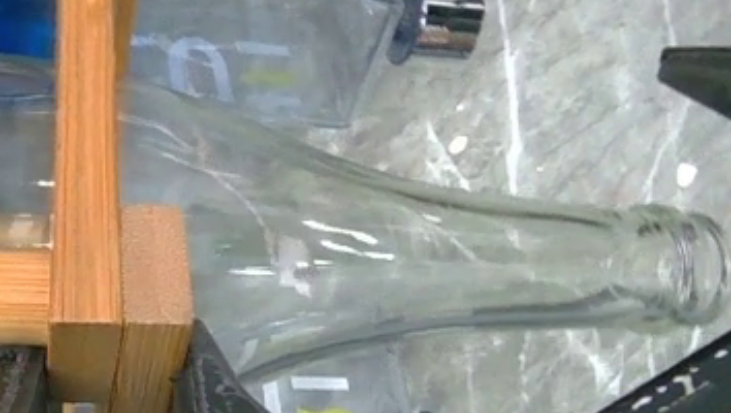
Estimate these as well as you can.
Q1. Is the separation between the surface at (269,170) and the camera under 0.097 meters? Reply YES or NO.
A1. NO

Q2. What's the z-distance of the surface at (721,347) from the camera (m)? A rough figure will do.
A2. 0.44 meters

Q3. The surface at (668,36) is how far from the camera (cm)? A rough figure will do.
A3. 42 centimeters

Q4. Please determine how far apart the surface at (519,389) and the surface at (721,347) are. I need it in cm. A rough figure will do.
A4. 10 centimeters

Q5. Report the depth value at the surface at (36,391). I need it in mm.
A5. 99 millimeters

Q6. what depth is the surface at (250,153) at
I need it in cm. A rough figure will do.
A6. 20 centimeters

